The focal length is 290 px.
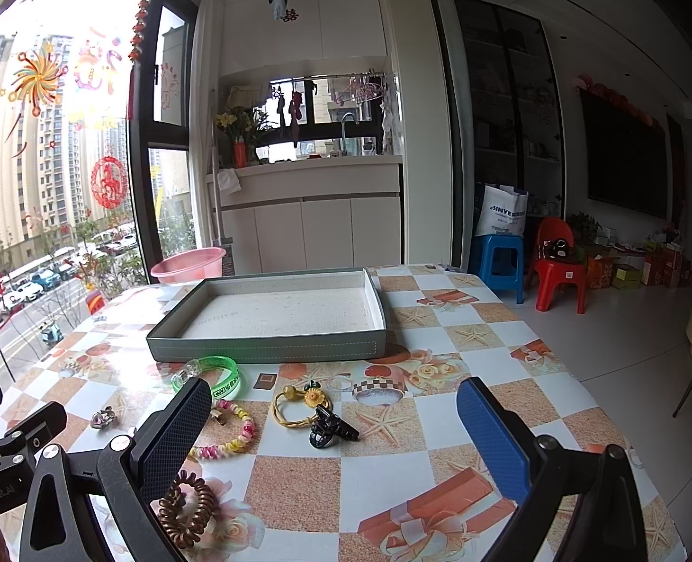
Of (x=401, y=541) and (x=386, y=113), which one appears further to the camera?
(x=386, y=113)

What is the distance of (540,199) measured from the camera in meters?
1.789

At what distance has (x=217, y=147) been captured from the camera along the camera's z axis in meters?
1.582

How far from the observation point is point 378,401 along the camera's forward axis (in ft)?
0.804

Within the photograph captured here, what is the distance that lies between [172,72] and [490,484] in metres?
2.152

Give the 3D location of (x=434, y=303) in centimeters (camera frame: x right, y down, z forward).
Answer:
(13.5, 3.4, 42.9)

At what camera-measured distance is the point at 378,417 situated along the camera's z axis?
0.742ft

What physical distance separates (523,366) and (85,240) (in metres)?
1.400

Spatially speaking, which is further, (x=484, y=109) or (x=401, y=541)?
(x=484, y=109)

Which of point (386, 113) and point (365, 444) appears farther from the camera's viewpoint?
point (386, 113)

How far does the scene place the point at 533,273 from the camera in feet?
5.627

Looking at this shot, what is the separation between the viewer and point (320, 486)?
0.163 m

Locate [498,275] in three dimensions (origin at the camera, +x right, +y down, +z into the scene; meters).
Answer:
(0.959, -0.043, 1.648)

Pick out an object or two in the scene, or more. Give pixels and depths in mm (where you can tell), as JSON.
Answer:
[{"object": "red chair", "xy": [559, 268], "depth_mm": 1426}, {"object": "blue stool", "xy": [499, 263], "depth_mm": 1682}, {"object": "coil hair tie", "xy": [186, 509]}]

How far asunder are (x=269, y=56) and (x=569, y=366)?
245.2 cm

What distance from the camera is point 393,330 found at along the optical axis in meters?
0.362

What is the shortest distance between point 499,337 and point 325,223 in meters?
1.444

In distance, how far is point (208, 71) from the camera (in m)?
1.343
